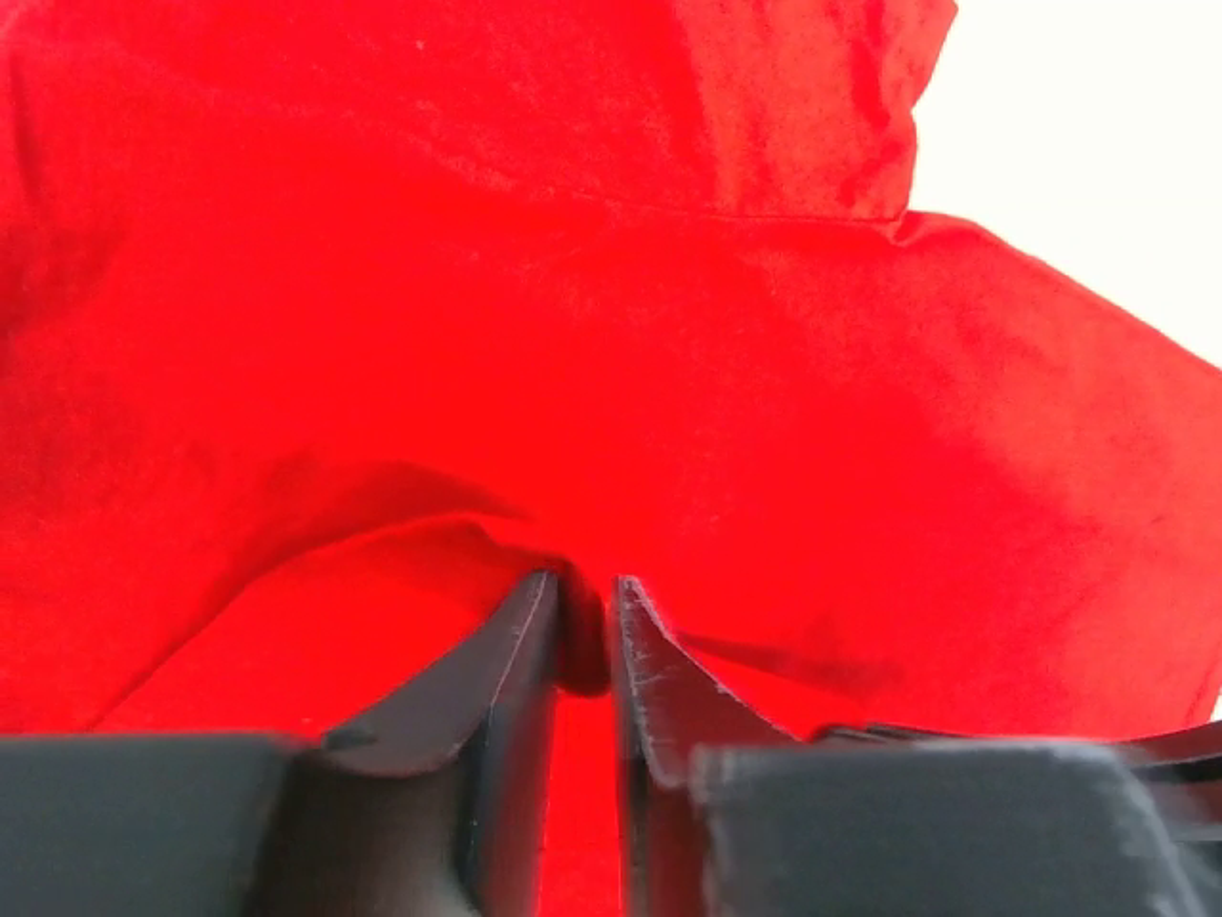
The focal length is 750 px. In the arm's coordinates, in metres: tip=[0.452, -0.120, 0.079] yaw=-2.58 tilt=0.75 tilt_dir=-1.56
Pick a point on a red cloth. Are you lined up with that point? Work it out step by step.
Red cloth: pixel (401, 304)
Going straight down, the gripper lands at: (493, 511)
Error right in the picture: about -0.021 m
Error up in the picture: about 0.055 m
Picture right, in the arm's axes = (cos(yaw), sin(yaw)) = (cos(-2.58), sin(-2.58)) = (-0.846, -0.533)
Picture up, in the arm's axes = (-sin(yaw), cos(yaw)) = (0.533, -0.846)
Move = error right * picture right + error up * picture up = -0.021 * (-0.846, -0.533) + 0.055 * (0.533, -0.846) = (0.047, -0.035) m
Goal = tip + move = (0.452, -0.120) + (0.047, -0.035) = (0.499, -0.155) m
Distance to move = sqrt(0.047^2 + (-0.035)^2) = 0.059 m
Lined up (within 0.02 m)? 0.059 >= 0.02, so no
